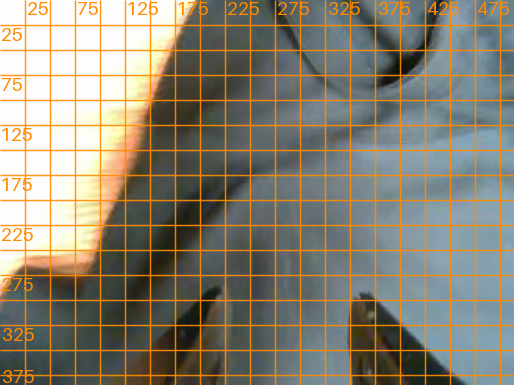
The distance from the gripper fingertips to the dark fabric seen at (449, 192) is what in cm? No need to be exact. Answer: 11 cm
